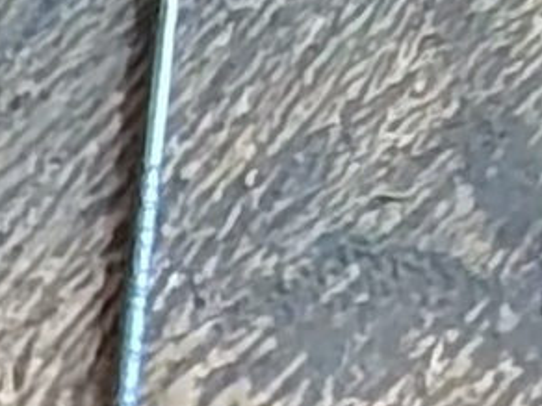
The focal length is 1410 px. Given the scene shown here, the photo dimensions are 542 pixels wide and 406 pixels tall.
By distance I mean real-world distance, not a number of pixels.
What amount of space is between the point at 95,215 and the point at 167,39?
9.2 centimetres

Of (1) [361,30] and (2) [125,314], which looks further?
(1) [361,30]

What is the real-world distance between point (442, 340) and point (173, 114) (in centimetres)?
16.0

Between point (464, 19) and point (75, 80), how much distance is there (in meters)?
0.188

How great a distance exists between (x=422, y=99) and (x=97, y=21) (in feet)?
0.517

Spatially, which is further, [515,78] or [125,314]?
[515,78]

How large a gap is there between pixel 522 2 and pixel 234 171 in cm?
16.4

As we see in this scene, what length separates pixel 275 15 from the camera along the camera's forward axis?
68.2 centimetres

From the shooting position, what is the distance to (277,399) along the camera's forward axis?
0.616 metres

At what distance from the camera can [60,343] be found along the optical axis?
61.7 cm

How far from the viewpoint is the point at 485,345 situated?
2.072 feet

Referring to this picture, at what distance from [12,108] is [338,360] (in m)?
0.192

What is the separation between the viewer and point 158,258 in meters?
0.632

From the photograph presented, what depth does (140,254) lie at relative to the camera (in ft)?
2.049

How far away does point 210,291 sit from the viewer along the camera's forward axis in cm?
63.1

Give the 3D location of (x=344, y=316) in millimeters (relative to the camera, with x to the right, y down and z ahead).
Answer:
(32, 50, 631)

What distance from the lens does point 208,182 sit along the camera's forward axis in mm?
649

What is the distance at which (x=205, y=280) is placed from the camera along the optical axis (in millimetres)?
633

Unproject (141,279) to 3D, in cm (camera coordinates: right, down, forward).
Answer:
(-5.7, 3.3, 61.9)

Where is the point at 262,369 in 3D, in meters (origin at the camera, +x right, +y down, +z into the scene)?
(-0.004, 0.073, 0.620)
